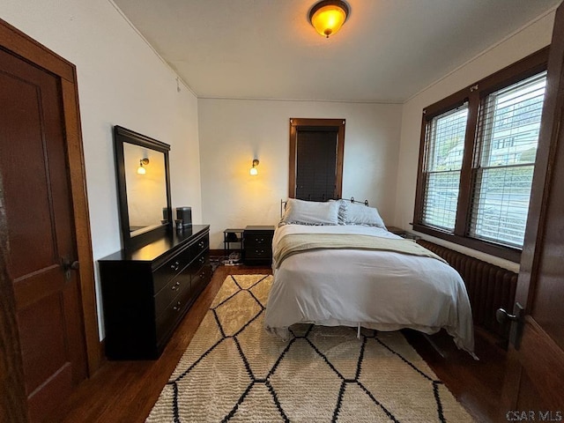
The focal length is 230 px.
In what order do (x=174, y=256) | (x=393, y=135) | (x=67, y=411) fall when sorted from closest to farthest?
1. (x=67, y=411)
2. (x=174, y=256)
3. (x=393, y=135)

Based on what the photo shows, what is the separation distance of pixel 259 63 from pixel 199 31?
72cm

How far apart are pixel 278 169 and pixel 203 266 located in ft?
6.46

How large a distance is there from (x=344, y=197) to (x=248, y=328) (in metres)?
2.66

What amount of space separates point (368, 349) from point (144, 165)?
2626 millimetres

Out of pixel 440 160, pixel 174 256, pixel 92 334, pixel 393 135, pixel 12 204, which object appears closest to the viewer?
pixel 12 204

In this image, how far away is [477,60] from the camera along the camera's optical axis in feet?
7.78

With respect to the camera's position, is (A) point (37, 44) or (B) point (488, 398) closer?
(A) point (37, 44)

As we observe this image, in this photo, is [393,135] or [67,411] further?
[393,135]

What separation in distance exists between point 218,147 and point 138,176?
5.97 feet

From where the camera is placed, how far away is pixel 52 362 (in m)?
1.31

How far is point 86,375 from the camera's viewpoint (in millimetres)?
1533

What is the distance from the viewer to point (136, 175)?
7.00 feet

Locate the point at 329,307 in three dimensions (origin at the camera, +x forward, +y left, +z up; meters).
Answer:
(1.77, -0.36, -0.74)

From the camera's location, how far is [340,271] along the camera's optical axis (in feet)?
5.89

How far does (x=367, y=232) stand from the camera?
2.81 m

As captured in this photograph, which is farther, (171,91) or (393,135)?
(393,135)

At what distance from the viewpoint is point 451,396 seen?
1442 millimetres

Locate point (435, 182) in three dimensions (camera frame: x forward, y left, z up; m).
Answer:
(3.04, -2.03, 0.38)

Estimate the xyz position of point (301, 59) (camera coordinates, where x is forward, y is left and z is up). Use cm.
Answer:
(251, -22, 166)

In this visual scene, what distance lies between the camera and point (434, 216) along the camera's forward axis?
3.04 metres

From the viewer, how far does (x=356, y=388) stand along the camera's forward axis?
1.49 meters

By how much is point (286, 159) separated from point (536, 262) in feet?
11.1
